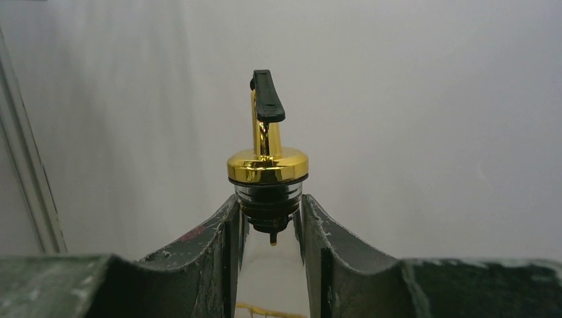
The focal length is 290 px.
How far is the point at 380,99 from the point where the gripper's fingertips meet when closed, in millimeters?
149

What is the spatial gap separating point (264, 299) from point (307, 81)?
24.9cm

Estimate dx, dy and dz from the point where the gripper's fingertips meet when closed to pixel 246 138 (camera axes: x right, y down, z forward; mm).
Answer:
(-34, -45, 163)

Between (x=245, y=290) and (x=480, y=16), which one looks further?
(x=245, y=290)

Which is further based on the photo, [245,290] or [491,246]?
[245,290]

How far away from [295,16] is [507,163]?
0.210 m

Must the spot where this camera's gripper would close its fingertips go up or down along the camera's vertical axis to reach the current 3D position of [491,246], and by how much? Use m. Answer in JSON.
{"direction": "down", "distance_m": 0.051}

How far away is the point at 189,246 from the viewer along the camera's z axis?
82 mm

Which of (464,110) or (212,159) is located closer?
(464,110)

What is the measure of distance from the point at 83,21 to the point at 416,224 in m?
0.458

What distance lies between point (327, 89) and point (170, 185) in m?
0.247

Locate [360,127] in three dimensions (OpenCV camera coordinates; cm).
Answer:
(7.1, -3.0, 25.7)

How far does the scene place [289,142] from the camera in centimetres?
29.2

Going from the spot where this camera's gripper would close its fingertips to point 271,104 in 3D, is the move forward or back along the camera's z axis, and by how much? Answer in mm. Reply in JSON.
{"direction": "back", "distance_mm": 41}

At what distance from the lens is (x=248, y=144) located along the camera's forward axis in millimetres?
313

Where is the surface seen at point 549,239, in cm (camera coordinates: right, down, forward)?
(20.5, 6.0, 21.7)

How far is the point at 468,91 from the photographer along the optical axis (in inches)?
8.50

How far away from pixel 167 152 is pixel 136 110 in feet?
0.226

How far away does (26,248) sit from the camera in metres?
0.524

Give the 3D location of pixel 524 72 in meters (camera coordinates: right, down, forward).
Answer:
(0.171, -0.062, 0.199)

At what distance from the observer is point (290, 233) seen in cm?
12.5

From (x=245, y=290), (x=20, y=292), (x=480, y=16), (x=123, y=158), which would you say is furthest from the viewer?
(x=123, y=158)

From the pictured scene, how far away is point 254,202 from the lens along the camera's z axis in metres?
0.115

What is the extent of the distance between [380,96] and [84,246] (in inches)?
22.66

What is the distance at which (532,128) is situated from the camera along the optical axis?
0.671 ft

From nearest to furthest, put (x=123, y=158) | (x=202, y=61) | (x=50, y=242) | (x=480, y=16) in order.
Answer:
(x=480, y=16) → (x=202, y=61) → (x=123, y=158) → (x=50, y=242)

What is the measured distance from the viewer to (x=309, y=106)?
272 mm
